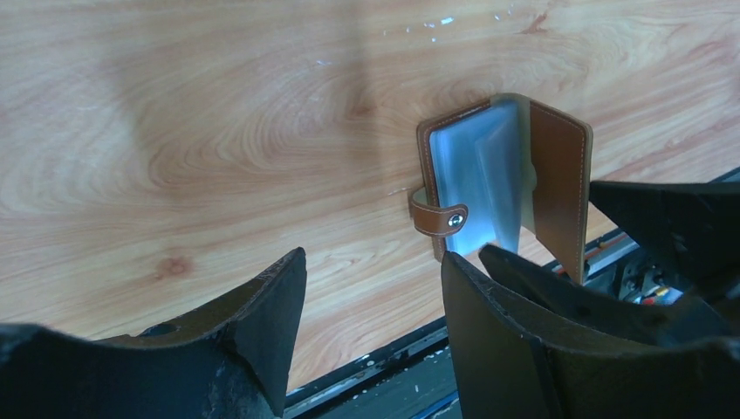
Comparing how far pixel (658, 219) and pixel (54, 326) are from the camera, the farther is pixel (658, 219).
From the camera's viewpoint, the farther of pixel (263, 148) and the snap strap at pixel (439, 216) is the snap strap at pixel (439, 216).
